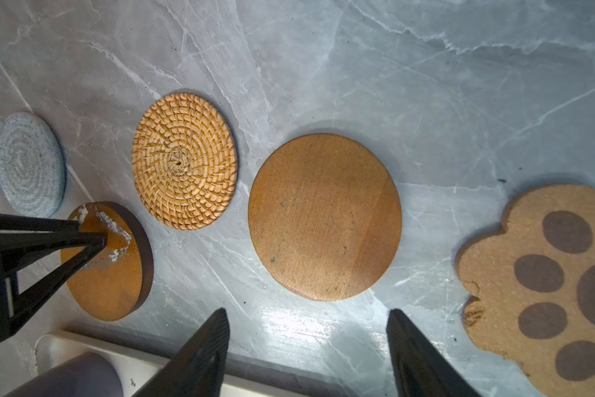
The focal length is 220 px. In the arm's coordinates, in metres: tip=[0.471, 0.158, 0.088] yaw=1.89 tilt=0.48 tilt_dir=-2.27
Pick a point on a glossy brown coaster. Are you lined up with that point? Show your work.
Glossy brown coaster: pixel (324, 205)
Where the gripper would land: (337, 267)
Offset right in the image ≈ -0.010 m
Offset up in the image ≈ 0.040 m
Image right, in the arm's axes = (cos(yaw), sin(yaw)) = (cos(1.89), sin(1.89)) = (-0.314, 0.949)
Image up, in the arm's axes = (-sin(yaw), cos(yaw)) = (-0.949, -0.314)
Move = offset right × image right + offset up × image up = -0.010 × (-0.314, 0.949) + 0.040 × (-0.949, -0.314) = (-0.035, -0.022) m
Target = tip + move = (0.471, 0.158) + (-0.035, -0.022) = (0.436, 0.136) m
Distance to move = √((-0.035)² + (-0.022)²) = 0.041 m
Lined up (within 0.02 m)? 0.041 ≥ 0.02, so no
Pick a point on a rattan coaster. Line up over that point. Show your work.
Rattan coaster: pixel (184, 155)
Where the gripper would land: (337, 267)
Offset right in the image ≈ -0.130 m
Offset up in the image ≈ 0.075 m
Image right, in the arm's axes = (cos(yaw), sin(yaw)) = (cos(1.89), sin(1.89)) = (-0.314, 0.949)
Image up, in the arm's axes = (-sin(yaw), cos(yaw)) = (-0.949, -0.314)
Move = offset right × image right + offset up × image up = -0.130 × (-0.314, 0.949) + 0.075 × (-0.949, -0.314) = (-0.030, -0.147) m
Target = tip + move = (0.471, 0.158) + (-0.030, -0.147) = (0.441, 0.011) m
Distance to move = √((-0.030)² + (-0.147)²) = 0.150 m
Already lined up (within 0.02 m)? 0.150 ≥ 0.02, so no
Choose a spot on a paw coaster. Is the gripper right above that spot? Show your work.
Paw coaster: pixel (550, 276)
Where the gripper would land: (337, 267)
Offset right in the image ≈ 0.123 m
Offset up in the image ≈ 0.006 m, after correcting for the viewing angle (in raw pixels, the point is below the landing spot)
Image right, in the arm's axes = (cos(yaw), sin(yaw)) = (cos(1.89), sin(1.89)) = (-0.314, 0.949)
Image up, in the arm's axes = (-sin(yaw), cos(yaw)) = (-0.949, -0.314)
Move = offset right × image right + offset up × image up = 0.123 × (-0.314, 0.949) + 0.006 × (-0.949, -0.314) = (-0.044, 0.115) m
Target = tip + move = (0.471, 0.158) + (-0.044, 0.115) = (0.427, 0.273) m
Distance to move = √((-0.044)² + 0.115²) = 0.123 m
Lined up (within 0.02 m)? 0.123 ≥ 0.02, so no
